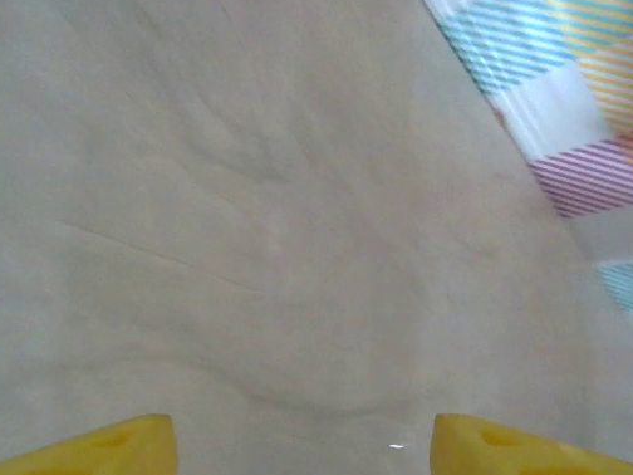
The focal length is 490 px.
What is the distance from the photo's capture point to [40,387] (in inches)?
7.37

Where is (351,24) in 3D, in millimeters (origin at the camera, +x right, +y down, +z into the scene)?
(24, -151, 355)

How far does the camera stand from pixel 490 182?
0.45 m

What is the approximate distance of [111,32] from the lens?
0.23m

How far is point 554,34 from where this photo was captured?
410 millimetres

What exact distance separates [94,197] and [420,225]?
0.23 m

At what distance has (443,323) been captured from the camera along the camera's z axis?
0.37 meters

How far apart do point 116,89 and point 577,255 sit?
0.51m

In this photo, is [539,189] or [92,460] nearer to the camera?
[92,460]

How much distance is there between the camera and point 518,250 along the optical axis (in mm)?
468

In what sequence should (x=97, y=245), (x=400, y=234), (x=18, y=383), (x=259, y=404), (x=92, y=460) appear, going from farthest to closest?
(x=400, y=234) > (x=259, y=404) > (x=97, y=245) > (x=18, y=383) > (x=92, y=460)

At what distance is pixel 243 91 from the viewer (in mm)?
280

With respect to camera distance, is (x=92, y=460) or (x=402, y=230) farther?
(x=402, y=230)

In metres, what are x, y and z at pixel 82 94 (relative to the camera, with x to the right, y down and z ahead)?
(-0.105, -0.064, 0.219)

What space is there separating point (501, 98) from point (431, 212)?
16.5cm

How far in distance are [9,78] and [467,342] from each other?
0.34 m

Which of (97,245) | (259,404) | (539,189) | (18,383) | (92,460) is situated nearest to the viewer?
(92,460)

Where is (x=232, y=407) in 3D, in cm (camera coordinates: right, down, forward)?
(-4.2, 8.5, 24.2)

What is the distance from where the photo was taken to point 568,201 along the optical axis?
53.3 cm

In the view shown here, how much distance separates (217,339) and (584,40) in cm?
37.3

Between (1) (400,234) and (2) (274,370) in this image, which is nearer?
(2) (274,370)

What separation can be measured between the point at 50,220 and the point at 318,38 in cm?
21.1

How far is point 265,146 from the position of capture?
28.5 centimetres
